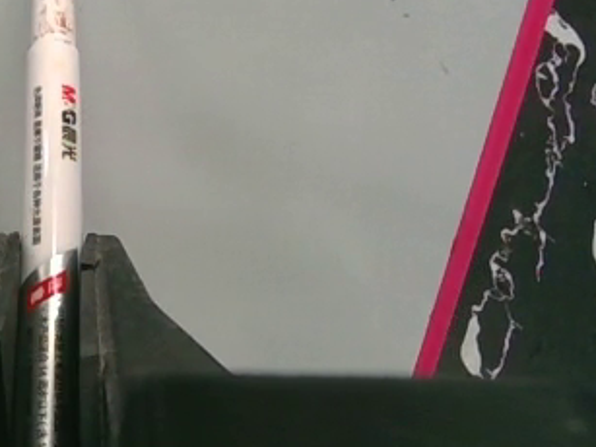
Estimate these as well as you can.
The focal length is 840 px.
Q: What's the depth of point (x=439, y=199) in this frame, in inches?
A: 9.2 inches.
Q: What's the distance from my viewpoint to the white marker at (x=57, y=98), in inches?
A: 5.5 inches.
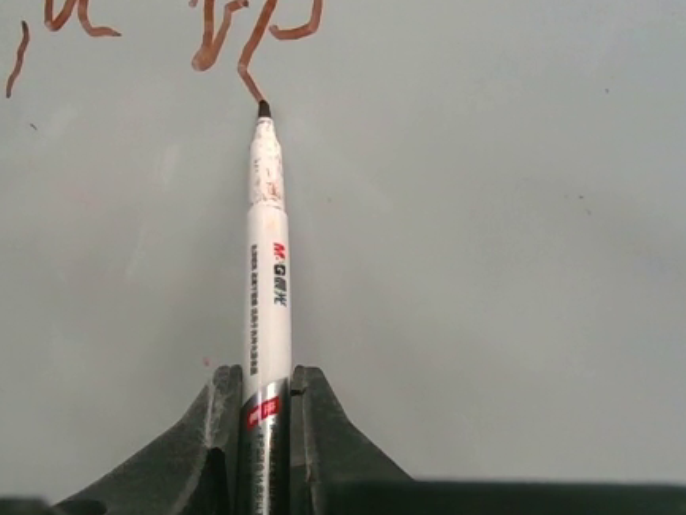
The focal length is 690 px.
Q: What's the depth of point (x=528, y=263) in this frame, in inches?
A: 6.8 inches.
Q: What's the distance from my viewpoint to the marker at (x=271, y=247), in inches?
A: 5.8 inches.
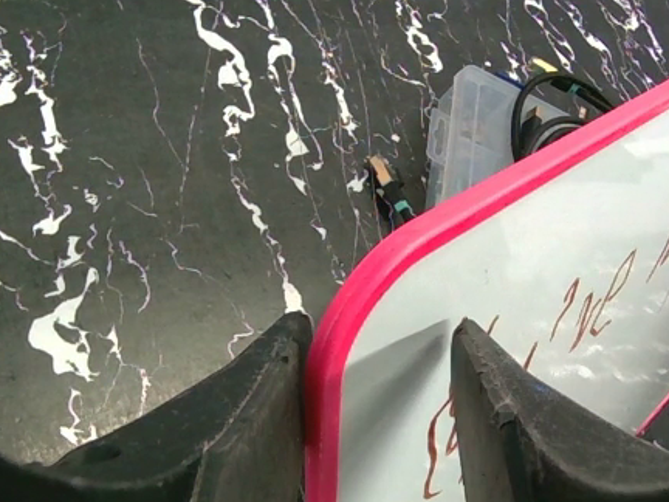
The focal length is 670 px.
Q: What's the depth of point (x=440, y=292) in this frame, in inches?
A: 5.5 inches.
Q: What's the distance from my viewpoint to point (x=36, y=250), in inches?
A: 13.8 inches.
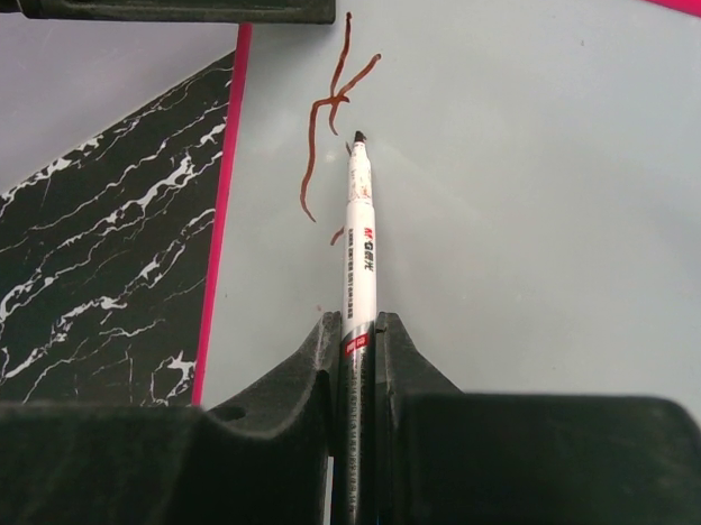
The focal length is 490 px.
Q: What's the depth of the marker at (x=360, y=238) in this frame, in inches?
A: 5.7 inches.
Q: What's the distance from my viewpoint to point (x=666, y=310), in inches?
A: 5.8 inches.
